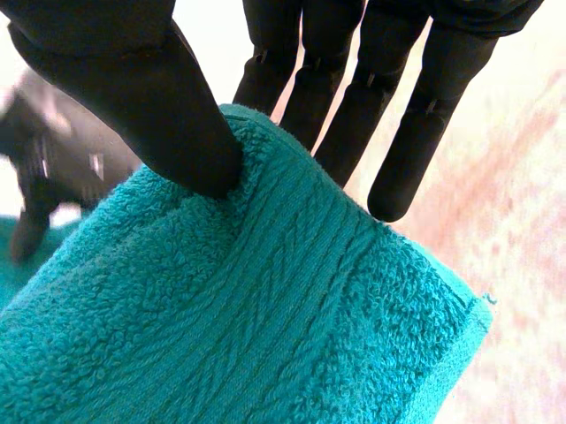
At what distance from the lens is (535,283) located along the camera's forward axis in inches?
21.81

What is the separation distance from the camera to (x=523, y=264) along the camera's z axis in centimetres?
57.1

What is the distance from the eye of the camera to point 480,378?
1.959 ft

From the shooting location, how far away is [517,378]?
56.6cm

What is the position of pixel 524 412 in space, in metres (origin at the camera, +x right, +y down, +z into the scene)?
(0.394, 0.327, 0.556)

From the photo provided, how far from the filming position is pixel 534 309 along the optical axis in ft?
1.81

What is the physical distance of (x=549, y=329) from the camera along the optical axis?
1.772 ft

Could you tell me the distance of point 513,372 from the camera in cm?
57.0

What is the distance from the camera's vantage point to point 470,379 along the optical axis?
605 millimetres

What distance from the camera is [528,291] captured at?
1.831 ft
